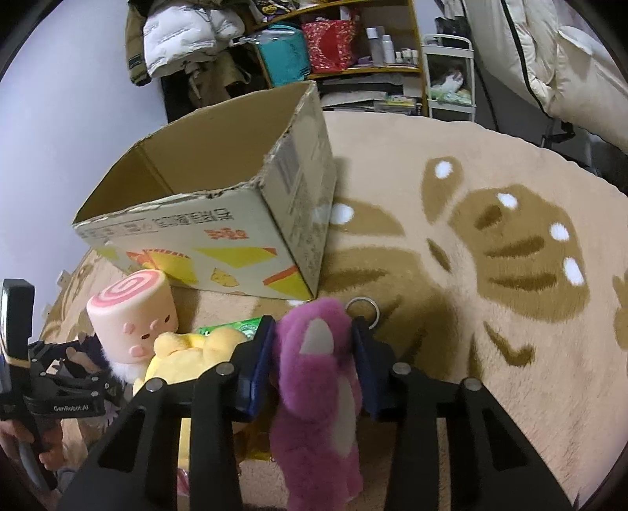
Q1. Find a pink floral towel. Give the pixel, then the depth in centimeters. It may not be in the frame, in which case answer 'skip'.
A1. skip

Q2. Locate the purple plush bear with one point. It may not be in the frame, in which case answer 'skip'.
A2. [318, 377]

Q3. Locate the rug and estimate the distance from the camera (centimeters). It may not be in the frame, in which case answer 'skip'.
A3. [510, 315], 13 cm

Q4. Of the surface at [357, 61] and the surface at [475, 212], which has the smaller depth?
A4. The surface at [475, 212].

